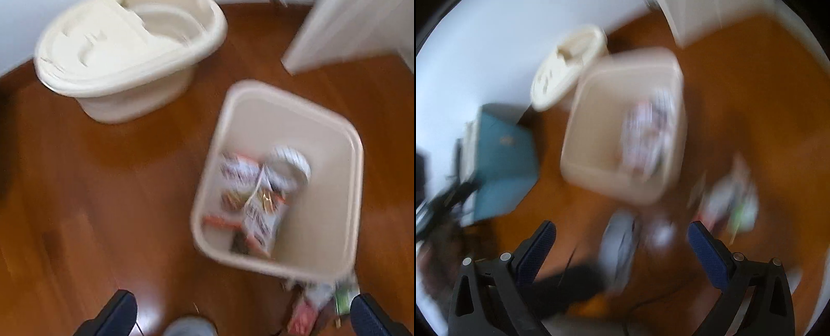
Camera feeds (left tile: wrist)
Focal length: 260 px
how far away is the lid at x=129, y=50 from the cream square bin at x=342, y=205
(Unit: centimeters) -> 42.3 cm
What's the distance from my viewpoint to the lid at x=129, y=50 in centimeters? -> 40.8 cm
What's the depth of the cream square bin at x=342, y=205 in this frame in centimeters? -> 32.0 cm
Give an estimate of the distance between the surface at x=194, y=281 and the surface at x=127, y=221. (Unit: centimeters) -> 18.2 cm
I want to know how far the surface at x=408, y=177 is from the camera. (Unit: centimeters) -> 66.8 cm
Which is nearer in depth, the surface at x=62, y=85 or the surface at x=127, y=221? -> the surface at x=62, y=85
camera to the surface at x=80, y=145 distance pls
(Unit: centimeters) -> 54.1 cm
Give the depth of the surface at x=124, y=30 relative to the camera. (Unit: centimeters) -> 42.6 cm
